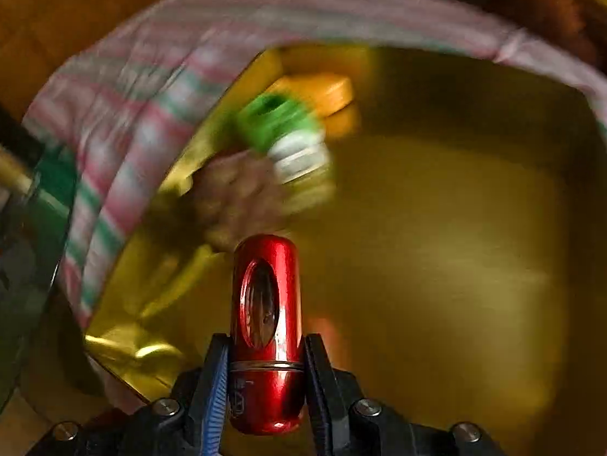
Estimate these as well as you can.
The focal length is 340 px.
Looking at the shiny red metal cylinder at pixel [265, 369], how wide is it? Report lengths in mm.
24 millimetres.
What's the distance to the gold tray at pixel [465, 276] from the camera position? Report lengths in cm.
17.0 centimetres.
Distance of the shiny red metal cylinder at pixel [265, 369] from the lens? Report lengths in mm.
105 millimetres.
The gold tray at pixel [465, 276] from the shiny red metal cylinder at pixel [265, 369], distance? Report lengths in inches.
5.3 inches.
